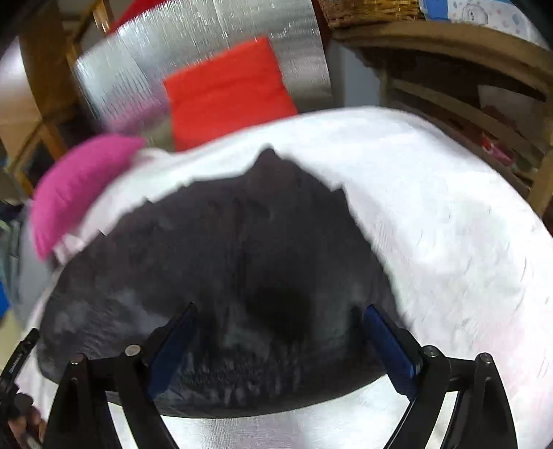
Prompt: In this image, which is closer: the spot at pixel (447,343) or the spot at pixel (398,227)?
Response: spot at pixel (447,343)

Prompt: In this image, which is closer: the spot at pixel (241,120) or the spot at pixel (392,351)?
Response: spot at pixel (392,351)

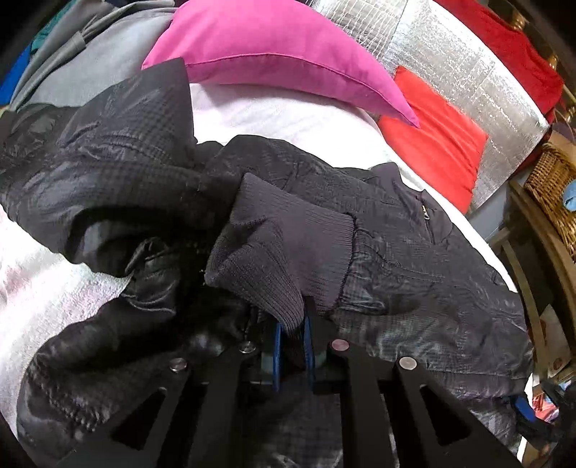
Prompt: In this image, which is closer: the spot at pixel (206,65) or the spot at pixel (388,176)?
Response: spot at pixel (206,65)

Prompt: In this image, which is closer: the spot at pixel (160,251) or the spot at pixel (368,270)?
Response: spot at pixel (160,251)

